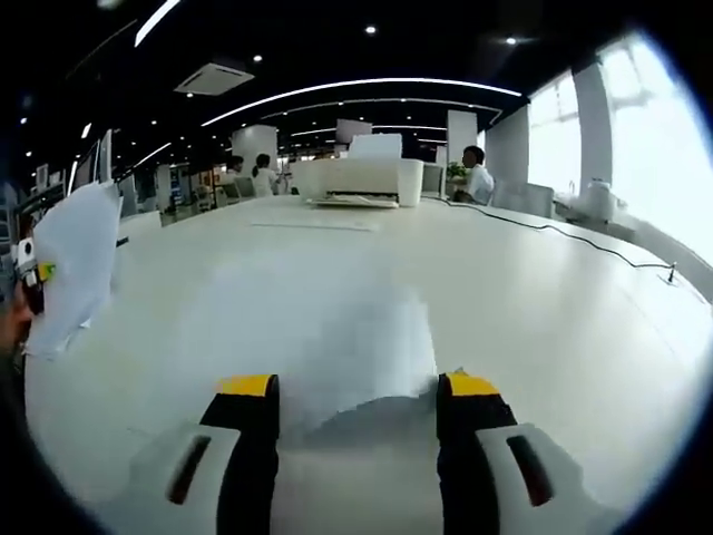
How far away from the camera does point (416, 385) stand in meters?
0.11

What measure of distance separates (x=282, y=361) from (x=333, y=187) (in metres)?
0.69

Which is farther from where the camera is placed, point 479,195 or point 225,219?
point 479,195

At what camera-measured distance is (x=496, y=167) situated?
4748 mm

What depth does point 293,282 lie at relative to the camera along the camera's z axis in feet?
0.75

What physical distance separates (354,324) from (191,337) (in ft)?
0.42

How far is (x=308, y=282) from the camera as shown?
0.751 ft

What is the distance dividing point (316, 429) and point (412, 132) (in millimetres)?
6737

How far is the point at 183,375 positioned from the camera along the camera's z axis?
107 mm

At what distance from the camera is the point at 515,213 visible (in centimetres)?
72.9

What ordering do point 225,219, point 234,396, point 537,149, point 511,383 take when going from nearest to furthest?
point 234,396
point 511,383
point 225,219
point 537,149

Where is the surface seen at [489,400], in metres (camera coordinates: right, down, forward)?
(0.052, 0.051, 0.072)

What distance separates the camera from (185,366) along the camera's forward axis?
0.374 feet

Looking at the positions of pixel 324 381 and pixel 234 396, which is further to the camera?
pixel 324 381

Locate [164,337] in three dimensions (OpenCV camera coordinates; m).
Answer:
(-0.155, 0.053, 0.135)

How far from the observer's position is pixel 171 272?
25.1 centimetres

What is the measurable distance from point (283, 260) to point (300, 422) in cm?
22.2
